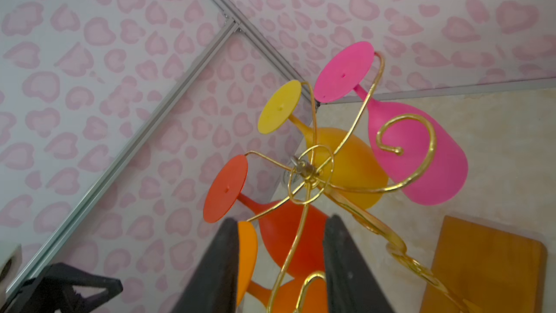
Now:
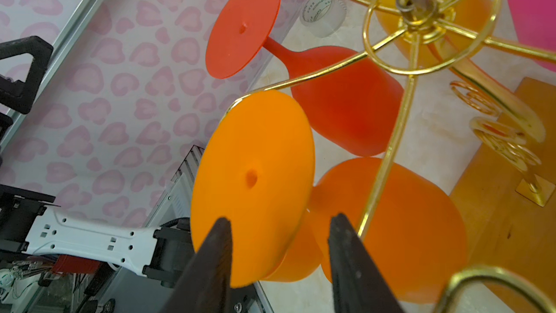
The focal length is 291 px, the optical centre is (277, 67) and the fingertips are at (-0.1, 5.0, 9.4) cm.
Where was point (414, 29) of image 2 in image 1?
[307, 181]
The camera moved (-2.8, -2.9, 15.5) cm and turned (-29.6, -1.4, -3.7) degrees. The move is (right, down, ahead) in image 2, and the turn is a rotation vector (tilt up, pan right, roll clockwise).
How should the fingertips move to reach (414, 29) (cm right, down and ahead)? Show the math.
In image 1: (307, 181)
Lens distortion: small
Without the rotation = (307, 181) rotated by (29.6, 1.4, 3.7) degrees = (310, 27)
Shift in x = 310 - 414 = -104 px
Pixels from centre = 310 - 277 = 33 px
Depth = (focal length * move right - pixels from centre * move ahead) / shift = (291 * (-2.8) - 33 * 15.5) / (-104) = (-814.8 - 511.5) / (-104) = -1326.3 / (-104) = 12.8 cm
Right of the camera = (x - centre x) * depth / focal length = (414 - 277) * 12.8 / 291 = 6.0 cm
Down from the camera = (y - centre y) * depth / focal length = (29 - 67) * 12.8 / 291 = -1.7 cm
Offset = (right, down, depth) - fingertips = (6.0, -1.7, 12.8) - (-0.1, 5.0, 9.4) = (6.1, -6.7, 3.4) cm
Between the fingers? no
